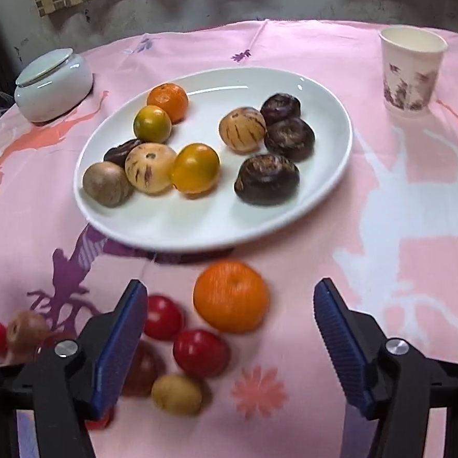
If this photo were rotated 90 degrees clockwise, would the yellow tomato at [194, 173] be below or above the patterned paper cup? -> above
Suppose the picture is spun 180°: on which side of the orange at [232, 296] does the patterned paper cup land, right or left? -> left
